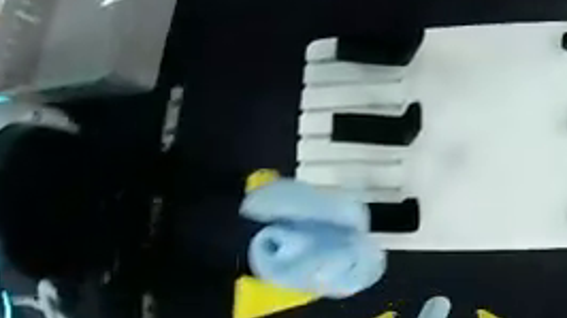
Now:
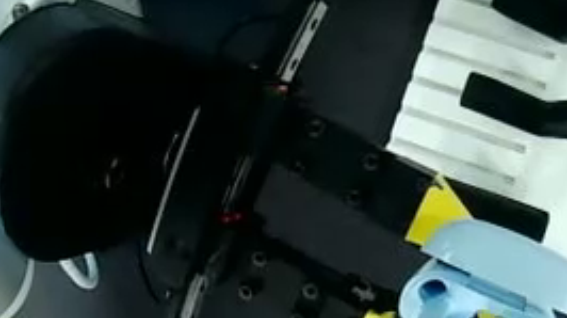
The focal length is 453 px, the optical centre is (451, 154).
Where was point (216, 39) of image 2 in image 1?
[158, 158]
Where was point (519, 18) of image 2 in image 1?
[364, 60]
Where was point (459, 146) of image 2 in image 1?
[350, 176]
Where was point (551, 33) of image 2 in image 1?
[392, 62]
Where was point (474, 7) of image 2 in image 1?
[329, 65]
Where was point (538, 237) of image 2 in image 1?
[412, 220]
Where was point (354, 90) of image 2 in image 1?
[264, 162]
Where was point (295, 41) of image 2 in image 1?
[167, 116]
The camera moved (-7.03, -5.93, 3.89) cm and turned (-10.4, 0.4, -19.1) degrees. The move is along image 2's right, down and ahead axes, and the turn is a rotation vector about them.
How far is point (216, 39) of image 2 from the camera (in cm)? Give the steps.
Same point in image 1: (158, 158)
Lens distortion: too large to triangulate
Depth ≈ 29.4 cm
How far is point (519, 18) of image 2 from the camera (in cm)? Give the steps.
Same point in image 1: (364, 60)
Lens distortion: too large to triangulate
Depth ≈ 24.7 cm
